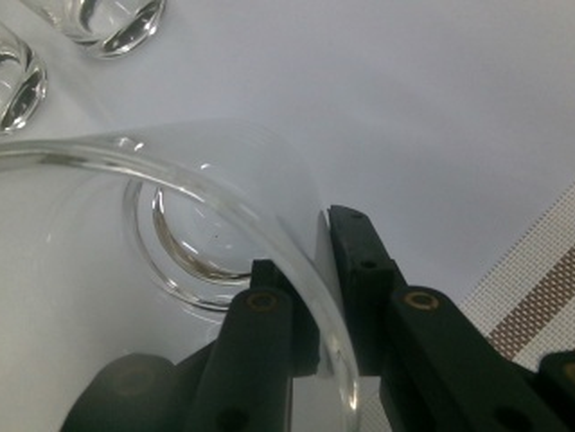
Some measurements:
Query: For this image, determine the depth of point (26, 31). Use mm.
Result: About 252 mm from the camera.
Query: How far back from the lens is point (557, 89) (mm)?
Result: That's 165 mm.
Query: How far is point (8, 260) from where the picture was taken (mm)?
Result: Depth: 137 mm.
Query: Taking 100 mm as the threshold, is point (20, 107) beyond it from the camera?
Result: Yes
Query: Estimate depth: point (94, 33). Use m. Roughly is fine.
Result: Estimated at 0.23 m.
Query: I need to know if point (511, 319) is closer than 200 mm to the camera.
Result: Yes
